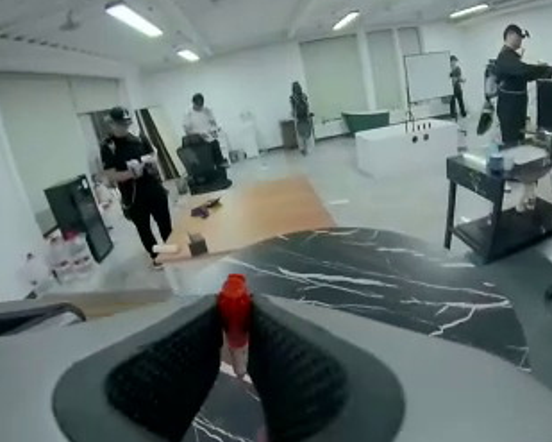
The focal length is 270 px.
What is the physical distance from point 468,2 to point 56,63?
743.0cm

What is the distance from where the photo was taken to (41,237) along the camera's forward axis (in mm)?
2599

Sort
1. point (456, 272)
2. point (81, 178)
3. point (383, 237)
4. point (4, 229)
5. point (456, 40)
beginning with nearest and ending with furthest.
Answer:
1. point (456, 272)
2. point (383, 237)
3. point (4, 229)
4. point (81, 178)
5. point (456, 40)

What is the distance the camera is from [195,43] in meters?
3.972

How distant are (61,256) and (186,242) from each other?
2.178m

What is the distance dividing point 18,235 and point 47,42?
8.240 ft

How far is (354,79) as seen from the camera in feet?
17.228

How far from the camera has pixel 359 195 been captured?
11.840 ft

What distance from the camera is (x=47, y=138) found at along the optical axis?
2787 mm

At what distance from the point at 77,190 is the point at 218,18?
328.2 centimetres

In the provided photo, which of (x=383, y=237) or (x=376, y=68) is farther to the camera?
(x=376, y=68)

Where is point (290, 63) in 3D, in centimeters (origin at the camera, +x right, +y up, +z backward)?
(37.0, 319.1, -497.1)

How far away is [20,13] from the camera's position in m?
1.426

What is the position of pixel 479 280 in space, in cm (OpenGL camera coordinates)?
(49.4, -16.0, -60.4)

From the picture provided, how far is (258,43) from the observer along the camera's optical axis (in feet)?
15.495

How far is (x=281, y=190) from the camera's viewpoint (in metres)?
2.060

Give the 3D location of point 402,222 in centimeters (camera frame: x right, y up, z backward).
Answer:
(136.4, -5.0, -287.7)

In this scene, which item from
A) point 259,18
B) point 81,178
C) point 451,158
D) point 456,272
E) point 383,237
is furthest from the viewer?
point 259,18

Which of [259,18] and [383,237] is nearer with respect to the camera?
[383,237]

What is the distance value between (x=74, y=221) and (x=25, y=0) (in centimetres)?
245.1

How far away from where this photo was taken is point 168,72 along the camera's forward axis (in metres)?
4.779

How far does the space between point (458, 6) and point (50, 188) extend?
759.9cm
